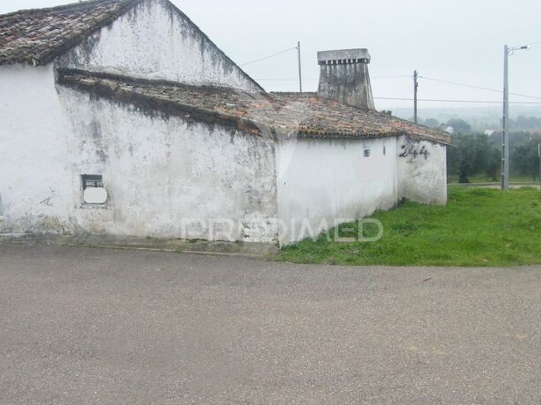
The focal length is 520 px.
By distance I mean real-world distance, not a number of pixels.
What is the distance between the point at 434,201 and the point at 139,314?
1426cm

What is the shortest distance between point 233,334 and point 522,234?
865 cm

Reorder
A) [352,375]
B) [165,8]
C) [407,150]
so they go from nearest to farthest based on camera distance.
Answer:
[352,375], [165,8], [407,150]

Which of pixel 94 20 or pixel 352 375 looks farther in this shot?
pixel 94 20

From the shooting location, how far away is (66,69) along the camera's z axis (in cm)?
1069

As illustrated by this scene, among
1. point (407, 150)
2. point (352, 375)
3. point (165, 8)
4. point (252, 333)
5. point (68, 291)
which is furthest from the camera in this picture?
point (407, 150)

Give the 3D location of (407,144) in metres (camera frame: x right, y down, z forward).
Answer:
(4.99, -2.12, 18.69)

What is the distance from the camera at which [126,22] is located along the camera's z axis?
1208cm

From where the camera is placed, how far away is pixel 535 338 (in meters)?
5.63

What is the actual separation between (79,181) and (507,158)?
1005 inches

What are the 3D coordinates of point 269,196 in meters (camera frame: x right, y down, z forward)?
(-0.02, -0.11, 9.72)

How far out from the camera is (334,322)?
631cm

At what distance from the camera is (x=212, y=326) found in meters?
6.23

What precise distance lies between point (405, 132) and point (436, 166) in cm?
170

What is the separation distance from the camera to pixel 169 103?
10.1m

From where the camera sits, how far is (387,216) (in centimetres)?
1517

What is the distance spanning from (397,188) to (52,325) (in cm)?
1427

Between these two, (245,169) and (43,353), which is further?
(245,169)

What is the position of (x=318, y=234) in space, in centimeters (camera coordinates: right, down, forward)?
(104, 70, 1127)

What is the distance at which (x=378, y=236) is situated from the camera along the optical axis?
11.5m

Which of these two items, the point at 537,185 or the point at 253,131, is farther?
the point at 537,185

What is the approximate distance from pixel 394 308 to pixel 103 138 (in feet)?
22.7

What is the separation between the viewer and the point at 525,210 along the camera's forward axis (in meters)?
17.7
